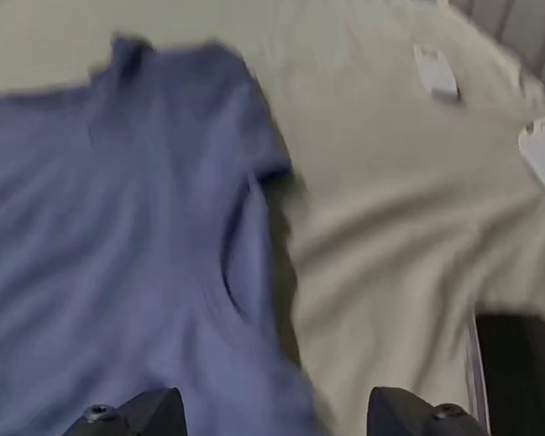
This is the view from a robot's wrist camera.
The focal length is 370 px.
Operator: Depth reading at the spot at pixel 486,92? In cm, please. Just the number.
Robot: 41.0
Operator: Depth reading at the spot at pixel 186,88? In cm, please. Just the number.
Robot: 33.8
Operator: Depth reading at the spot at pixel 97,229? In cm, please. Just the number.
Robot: 24.1
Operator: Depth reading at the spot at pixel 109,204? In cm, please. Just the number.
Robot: 25.5
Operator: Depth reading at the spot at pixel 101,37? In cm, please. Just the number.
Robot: 40.3
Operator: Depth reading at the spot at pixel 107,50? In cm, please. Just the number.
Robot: 38.1
